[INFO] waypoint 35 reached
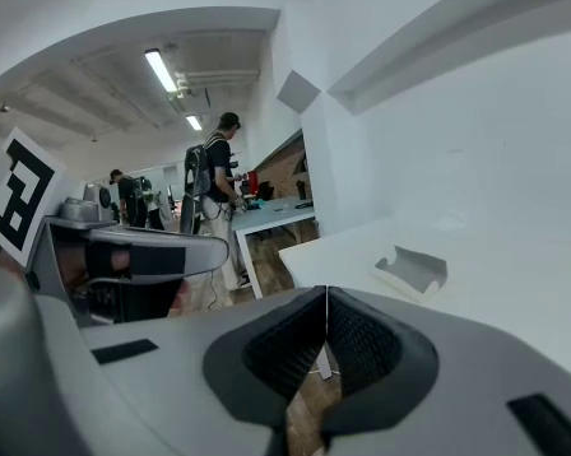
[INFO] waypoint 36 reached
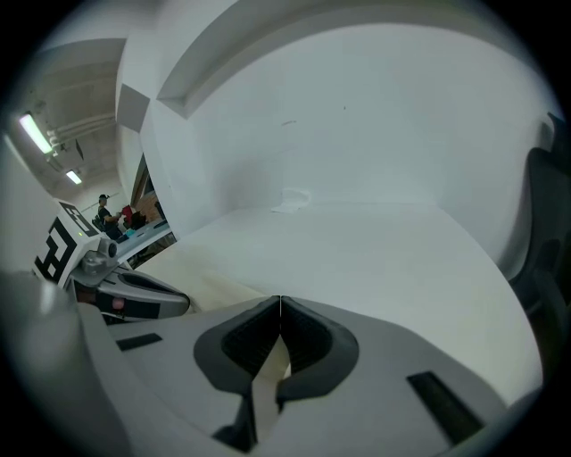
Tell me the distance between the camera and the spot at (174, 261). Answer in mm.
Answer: approx. 303 mm
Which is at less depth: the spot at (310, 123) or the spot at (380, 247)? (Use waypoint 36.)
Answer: the spot at (380, 247)
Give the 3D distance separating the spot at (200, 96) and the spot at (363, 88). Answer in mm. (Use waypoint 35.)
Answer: approx. 4118 mm
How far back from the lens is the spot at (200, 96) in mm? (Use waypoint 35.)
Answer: approx. 3536 mm
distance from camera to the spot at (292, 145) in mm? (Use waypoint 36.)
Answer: approx. 400 mm
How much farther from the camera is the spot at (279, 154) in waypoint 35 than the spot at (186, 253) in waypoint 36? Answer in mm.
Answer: 2499 mm
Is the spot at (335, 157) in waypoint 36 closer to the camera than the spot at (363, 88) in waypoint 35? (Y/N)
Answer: Y
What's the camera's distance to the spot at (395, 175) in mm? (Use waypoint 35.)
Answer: approx. 785 mm
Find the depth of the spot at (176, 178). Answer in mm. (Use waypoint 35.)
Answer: approx. 5579 mm
